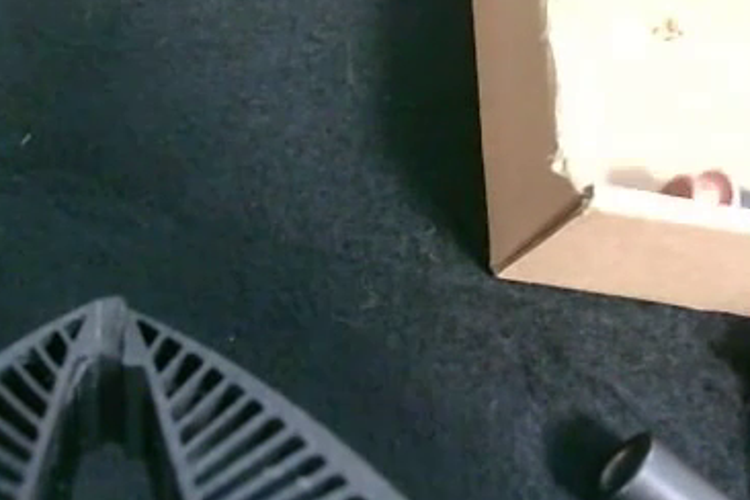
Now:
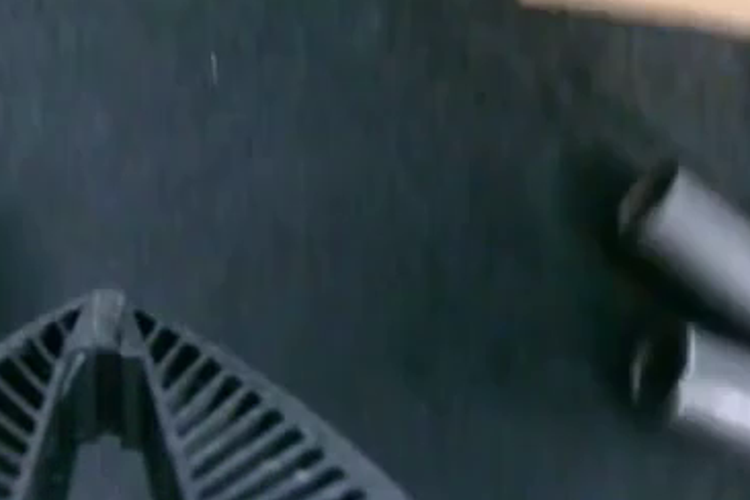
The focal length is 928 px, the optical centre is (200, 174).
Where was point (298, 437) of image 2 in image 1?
on the gripper
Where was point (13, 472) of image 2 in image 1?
on the gripper
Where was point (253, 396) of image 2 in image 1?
on the gripper
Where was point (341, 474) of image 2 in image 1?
on the gripper
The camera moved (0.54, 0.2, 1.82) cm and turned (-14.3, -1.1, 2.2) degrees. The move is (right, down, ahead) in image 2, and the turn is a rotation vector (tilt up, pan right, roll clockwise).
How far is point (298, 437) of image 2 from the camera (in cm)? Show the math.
In image 1: it moves with the camera, so can't triangulate
Depth: about 10.1 cm
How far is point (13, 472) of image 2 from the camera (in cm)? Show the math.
In image 1: it moves with the camera, so can't triangulate
Depth: about 9.6 cm
